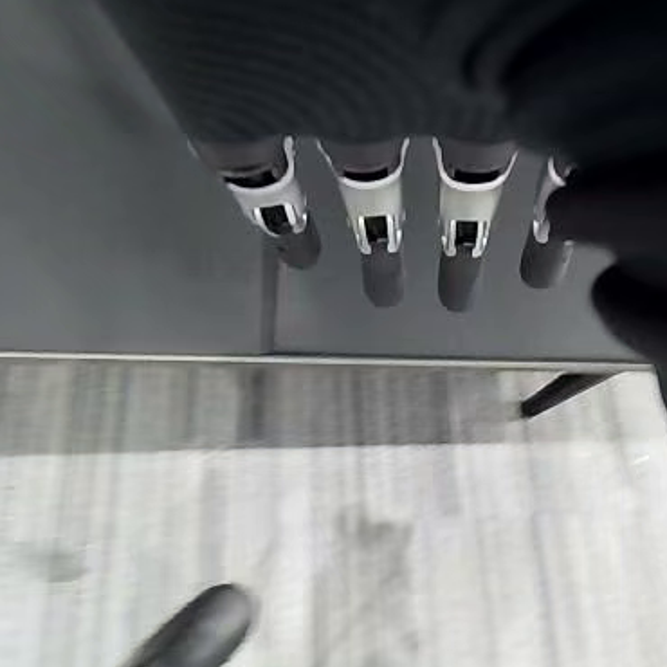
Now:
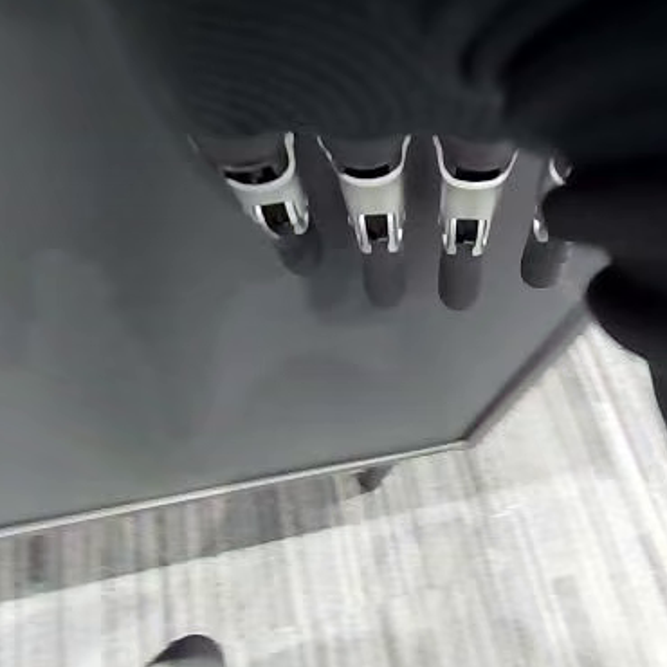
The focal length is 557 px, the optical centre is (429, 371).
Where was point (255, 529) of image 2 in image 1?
[414, 437]
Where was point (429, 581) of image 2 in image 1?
[548, 508]
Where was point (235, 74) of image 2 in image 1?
on the gripper
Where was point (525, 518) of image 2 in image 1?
[628, 474]
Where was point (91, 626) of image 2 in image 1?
[284, 486]
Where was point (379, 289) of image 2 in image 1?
on the gripper
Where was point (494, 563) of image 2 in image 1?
[601, 505]
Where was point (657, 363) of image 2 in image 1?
on the gripper
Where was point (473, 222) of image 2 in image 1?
on the gripper
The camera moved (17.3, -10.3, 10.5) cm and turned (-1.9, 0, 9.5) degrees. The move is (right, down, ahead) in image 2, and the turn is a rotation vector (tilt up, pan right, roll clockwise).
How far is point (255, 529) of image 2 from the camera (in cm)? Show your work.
Match in image 1: (414, 437)
Lens distortion: small
Without the rotation = (414, 437) rotated by (1.9, 0, -9.5) degrees = (424, 420)
Disparity in x = 424 - 255 = 169 px
Pixels from centre = 424 - 429 = -5 px
Depth = (focal length × move right - pixels from centre × move ahead) / disparity = (557 × 17.3 - (-5) × 10.5) / 169 = (9636.1 - (-52.5)) / 169 = 9688.6 / 169 = 57.3 cm
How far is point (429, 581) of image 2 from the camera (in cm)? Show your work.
Match in image 1: (548, 508)
Lens distortion: small
Without the rotation = (548, 508) rotated by (1.9, 0, -9.5) degrees = (566, 467)
Disparity in x = 566 - 429 = 137 px
Pixels from centre = 566 - 429 = 137 px
Depth = (focal length × move right - pixels from centre × move ahead) / disparity = (557 × 17.3 - 137 × 10.5) / 137 = (9636.1 - 1438.5) / 137 = 8197.6 / 137 = 59.8 cm
